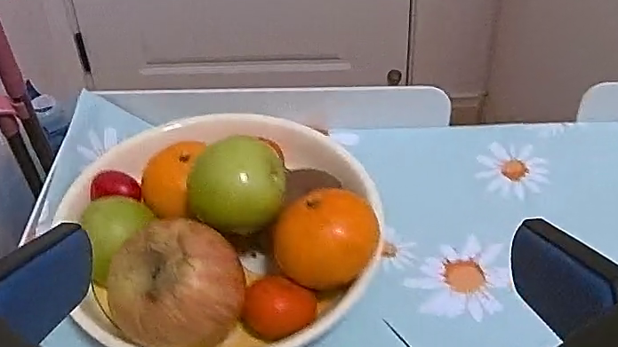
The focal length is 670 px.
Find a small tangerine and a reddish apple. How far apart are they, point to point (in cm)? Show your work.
Small tangerine: at (277, 305), depth ≈ 33.8 cm
Reddish apple: at (177, 283), depth ≈ 31.0 cm
Gap in the image plane ≈ 5.2 cm
Depth gap = 33.8 − 31.0 = 2.8 cm
Distance = √(gap in the image plane² + depth gap²) = √(5.2² + 2.8²) = 5.9 cm
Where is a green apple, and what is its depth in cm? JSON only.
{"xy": [236, 183], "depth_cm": 35.5}
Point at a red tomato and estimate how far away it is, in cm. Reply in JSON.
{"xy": [116, 185], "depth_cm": 41.2}
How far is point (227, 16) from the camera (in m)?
1.484
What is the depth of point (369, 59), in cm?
154.4
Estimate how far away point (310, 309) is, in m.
0.343
